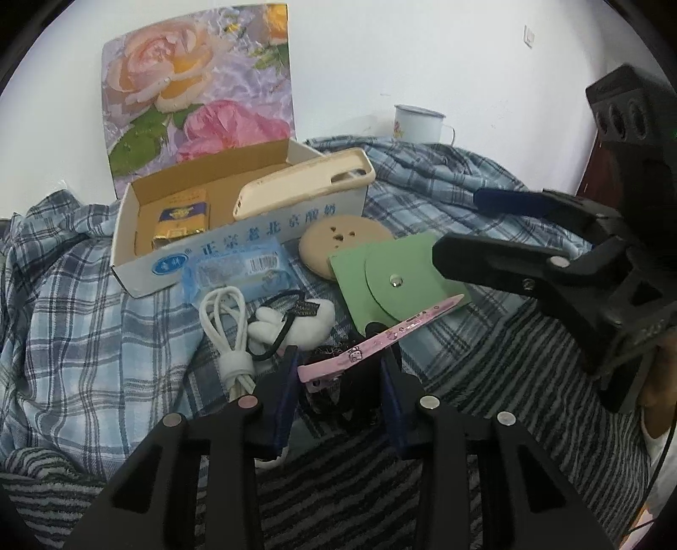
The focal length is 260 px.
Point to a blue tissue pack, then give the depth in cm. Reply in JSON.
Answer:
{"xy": [237, 270], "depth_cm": 16.6}

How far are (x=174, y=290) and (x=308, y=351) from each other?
0.13m

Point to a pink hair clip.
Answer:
[381, 338]

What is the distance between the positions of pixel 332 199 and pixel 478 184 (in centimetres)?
22.6

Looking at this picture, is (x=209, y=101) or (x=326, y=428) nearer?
(x=326, y=428)

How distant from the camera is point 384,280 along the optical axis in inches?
6.97

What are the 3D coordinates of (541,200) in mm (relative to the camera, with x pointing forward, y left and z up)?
(124, -131, 55)

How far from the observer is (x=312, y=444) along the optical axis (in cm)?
10.9

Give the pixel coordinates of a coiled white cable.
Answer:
[228,325]

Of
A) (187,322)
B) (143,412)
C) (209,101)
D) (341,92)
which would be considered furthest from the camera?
(341,92)

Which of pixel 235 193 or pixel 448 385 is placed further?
pixel 235 193

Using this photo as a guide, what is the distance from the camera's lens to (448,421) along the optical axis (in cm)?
6.6

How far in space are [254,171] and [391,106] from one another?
370 mm

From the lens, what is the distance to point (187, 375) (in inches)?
5.35

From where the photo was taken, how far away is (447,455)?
0.05 meters

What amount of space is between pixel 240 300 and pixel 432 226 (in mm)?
205

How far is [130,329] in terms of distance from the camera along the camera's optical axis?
0.14m

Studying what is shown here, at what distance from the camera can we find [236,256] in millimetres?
170

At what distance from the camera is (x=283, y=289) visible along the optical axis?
18.6cm

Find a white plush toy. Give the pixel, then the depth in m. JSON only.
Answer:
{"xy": [309, 323], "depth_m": 0.130}

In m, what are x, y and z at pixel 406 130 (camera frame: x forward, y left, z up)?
(0.417, -0.129, 0.292)
